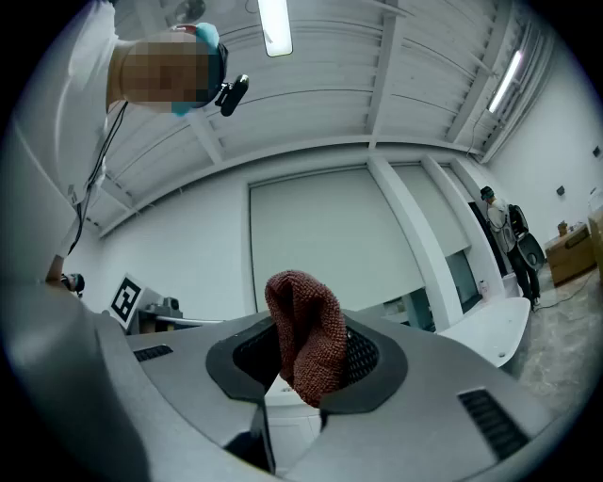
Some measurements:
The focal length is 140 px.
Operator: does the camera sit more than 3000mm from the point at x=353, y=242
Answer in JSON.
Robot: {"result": false}
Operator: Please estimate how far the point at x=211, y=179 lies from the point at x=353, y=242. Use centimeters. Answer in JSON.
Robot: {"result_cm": 182.9}
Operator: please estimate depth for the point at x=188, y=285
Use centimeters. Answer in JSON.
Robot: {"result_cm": 99.6}
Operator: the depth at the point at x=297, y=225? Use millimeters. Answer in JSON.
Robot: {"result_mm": 1371}
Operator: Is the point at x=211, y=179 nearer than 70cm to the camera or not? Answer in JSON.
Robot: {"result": false}
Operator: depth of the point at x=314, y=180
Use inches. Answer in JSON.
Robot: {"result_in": 63.4}
